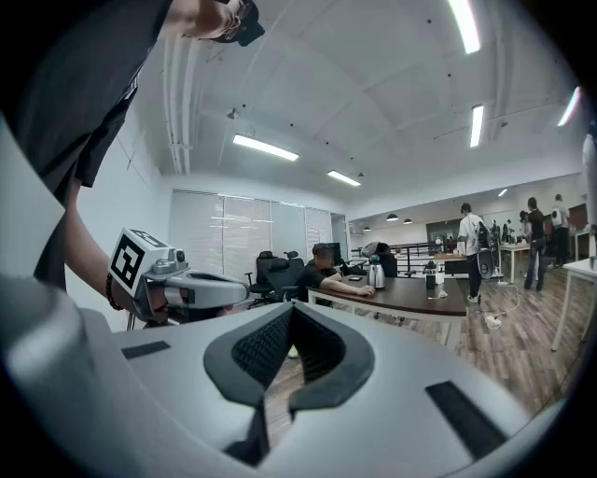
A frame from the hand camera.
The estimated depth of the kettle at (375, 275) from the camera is 1.05 m.
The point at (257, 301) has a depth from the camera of 2.76 m.
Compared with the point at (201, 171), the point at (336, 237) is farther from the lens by 2.46 m.
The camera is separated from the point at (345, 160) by 3.87 m.
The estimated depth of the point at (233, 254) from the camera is 2.84 m.
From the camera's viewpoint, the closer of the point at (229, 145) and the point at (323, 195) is the point at (229, 145).
